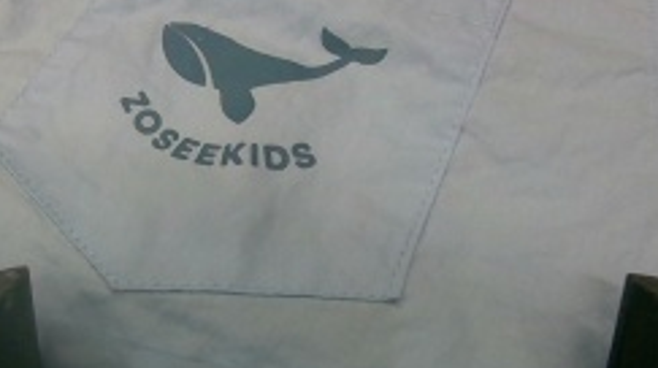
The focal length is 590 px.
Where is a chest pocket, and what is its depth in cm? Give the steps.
Location: (226, 136)
Endpoints: (54, 52), (438, 185)
Apparent size = √((438 − 54)² + (185 − 52)²) = 406 px
Actual size ≈ 8.3 cm
Depth = focal length × actual size / apparent size = 590 × 8.3 / 406 = 12.1 cm
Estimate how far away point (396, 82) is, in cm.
11.9
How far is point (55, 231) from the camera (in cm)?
10.5
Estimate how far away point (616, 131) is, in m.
0.113
